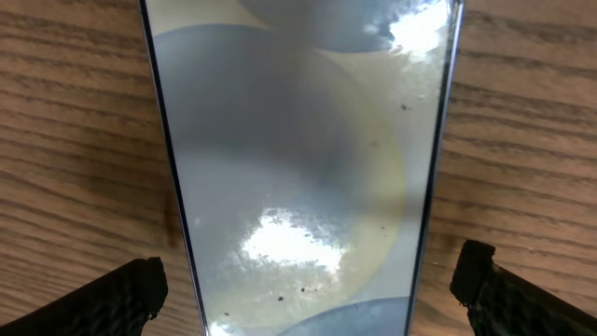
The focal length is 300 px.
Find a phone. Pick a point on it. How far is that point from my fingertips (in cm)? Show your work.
Where the fingertips would meet: pixel (296, 276), depth ≈ 9.5 cm
Phone: pixel (301, 82), depth ≈ 7.9 cm
Ahead = object depth − fingertip depth = 7.9 − 9.5 = -1.6 cm
Right of the fingertips ≈ 0.2 cm
Down from the fingertips ≈ -5.6 cm
Distance = √(ahead² + right² + down²) = √((-1.6)² + 0.2² + (-5.6)²) = 5.8 cm
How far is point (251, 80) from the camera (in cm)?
7.9
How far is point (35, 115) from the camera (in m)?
0.09
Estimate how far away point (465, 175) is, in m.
0.10
